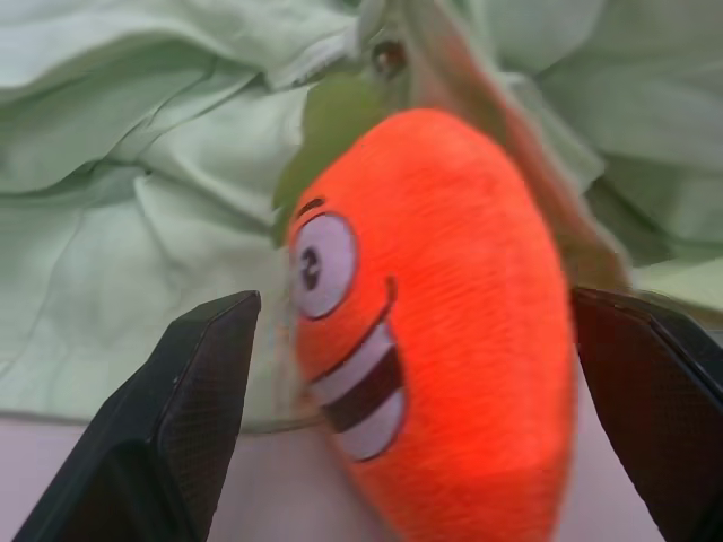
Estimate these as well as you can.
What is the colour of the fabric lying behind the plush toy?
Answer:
Pale green
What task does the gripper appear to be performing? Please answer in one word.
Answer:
Grasping
From the camera's point of view, is the spot at column 155, row 193 or the spot at column 477, row 191 farther away? Use a full sentence.
Answer:
Given the spot at column 477, row 191 and the spot at column 155, row 193, the farther one from the lens is the spot at column 155, row 193.
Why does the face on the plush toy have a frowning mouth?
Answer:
The face on the plush toy is in fact smiling, not frowning.
